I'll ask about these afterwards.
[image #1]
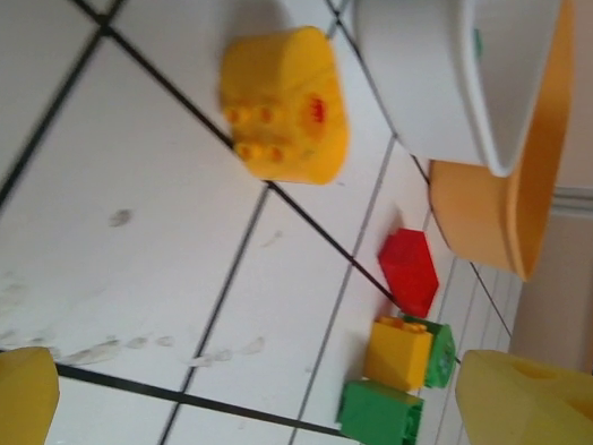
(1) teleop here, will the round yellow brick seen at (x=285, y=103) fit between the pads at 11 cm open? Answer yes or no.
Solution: yes
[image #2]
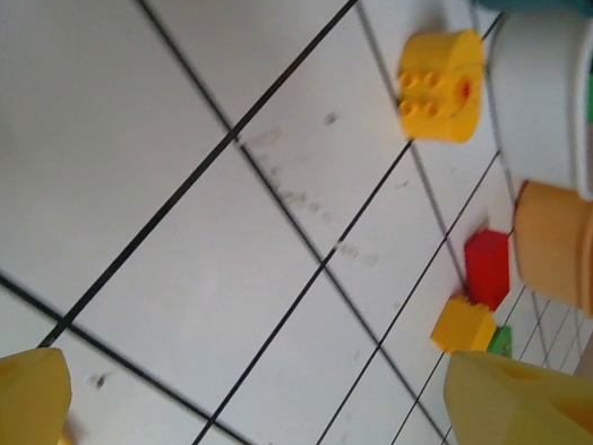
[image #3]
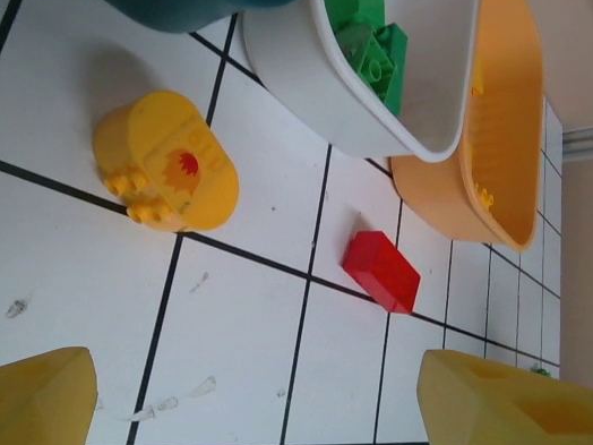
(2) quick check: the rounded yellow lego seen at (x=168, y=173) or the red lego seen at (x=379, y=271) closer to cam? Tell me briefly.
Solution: The rounded yellow lego, I think.
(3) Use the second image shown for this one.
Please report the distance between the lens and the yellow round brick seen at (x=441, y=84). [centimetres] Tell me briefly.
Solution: Maybe 24.0 cm.
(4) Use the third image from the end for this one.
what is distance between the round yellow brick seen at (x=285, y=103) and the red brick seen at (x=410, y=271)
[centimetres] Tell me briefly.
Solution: 17.9 cm or so.
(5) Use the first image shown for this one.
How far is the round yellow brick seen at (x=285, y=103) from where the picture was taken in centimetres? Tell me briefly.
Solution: 16.1 cm or so.
